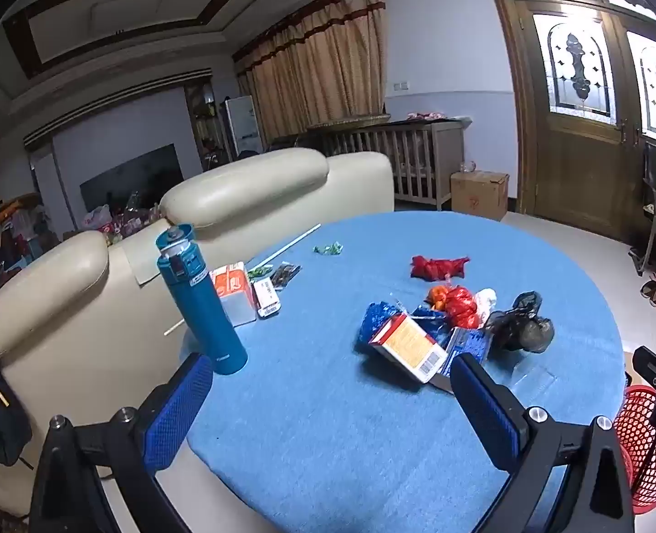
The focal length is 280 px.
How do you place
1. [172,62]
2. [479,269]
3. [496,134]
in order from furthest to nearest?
[172,62] → [496,134] → [479,269]

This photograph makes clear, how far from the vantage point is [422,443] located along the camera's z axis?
25.3cm

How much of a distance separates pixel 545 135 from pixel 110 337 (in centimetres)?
299.4

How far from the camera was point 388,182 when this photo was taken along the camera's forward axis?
3.629ft

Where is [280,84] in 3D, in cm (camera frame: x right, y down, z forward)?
(-69.7, -268.1, 344.5)

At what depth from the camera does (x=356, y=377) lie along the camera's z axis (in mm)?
359

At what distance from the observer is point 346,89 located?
2.813 m

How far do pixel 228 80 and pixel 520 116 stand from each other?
4350 mm

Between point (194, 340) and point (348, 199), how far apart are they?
0.701 meters

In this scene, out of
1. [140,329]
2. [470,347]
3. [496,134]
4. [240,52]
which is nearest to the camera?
[470,347]

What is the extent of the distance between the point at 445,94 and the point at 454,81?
0.171m

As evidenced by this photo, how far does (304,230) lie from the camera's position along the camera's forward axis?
0.881m

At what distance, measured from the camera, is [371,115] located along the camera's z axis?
277.6 centimetres

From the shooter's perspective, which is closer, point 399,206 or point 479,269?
point 479,269

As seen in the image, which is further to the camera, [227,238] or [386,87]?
[386,87]

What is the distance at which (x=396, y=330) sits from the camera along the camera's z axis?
0.305m

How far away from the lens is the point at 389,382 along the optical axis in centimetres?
34.1

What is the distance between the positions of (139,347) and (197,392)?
70.0 cm

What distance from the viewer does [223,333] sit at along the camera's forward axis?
382 millimetres

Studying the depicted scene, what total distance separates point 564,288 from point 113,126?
4832mm

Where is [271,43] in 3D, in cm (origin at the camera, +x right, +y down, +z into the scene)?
(-82.1, -328.3, 307.0)

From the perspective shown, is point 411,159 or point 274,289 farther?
point 411,159

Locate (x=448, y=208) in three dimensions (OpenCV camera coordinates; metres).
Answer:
(1.054, -0.517, 2.269)
